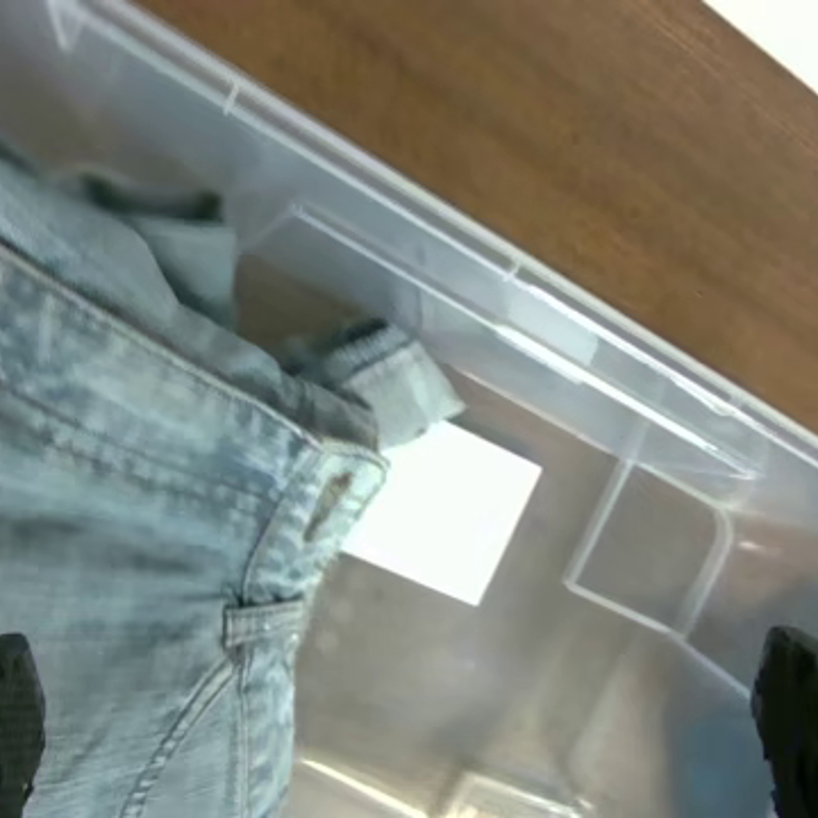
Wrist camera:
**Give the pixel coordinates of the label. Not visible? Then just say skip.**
(437, 512)

